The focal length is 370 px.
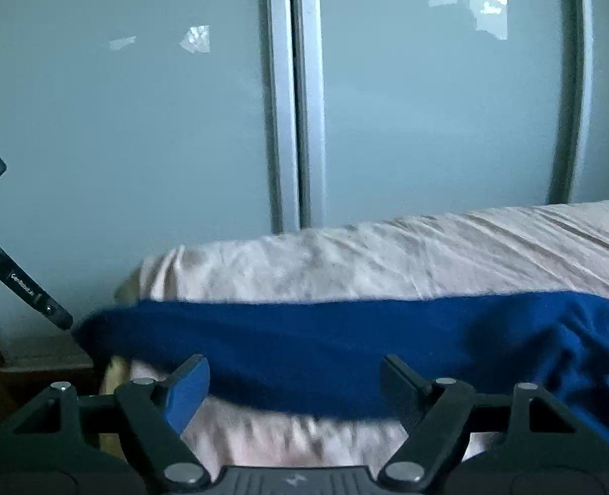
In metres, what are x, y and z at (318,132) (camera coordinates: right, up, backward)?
(0.026, 0.208, -0.651)

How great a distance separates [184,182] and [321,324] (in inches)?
19.18

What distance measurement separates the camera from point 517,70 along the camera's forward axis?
2.207ft

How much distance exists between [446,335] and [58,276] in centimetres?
74.1

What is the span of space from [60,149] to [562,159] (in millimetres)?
1140

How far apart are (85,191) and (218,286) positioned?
476 millimetres

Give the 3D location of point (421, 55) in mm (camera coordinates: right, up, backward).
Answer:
(226, 376, -634)

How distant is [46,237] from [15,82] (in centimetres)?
31.5

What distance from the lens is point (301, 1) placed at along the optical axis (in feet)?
1.773

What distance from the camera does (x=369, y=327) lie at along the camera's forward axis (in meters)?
0.244

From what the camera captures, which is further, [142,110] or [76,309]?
[76,309]

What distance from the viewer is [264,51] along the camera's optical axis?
1.875 ft

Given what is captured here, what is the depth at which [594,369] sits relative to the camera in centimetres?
19.0

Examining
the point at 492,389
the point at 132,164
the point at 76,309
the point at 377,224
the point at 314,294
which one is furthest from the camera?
the point at 76,309

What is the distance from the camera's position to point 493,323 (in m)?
0.233

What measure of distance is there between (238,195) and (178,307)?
43.7cm

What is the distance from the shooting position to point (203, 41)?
21.37 inches

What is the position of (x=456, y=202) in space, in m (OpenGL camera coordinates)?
(0.342, 0.106, -0.791)

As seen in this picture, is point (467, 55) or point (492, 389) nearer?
point (492, 389)

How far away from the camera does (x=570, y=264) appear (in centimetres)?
31.5

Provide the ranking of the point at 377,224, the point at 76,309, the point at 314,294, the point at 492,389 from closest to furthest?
the point at 492,389 → the point at 314,294 → the point at 377,224 → the point at 76,309

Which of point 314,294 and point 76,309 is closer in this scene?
point 314,294

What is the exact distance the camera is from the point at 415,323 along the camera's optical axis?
24.7 cm
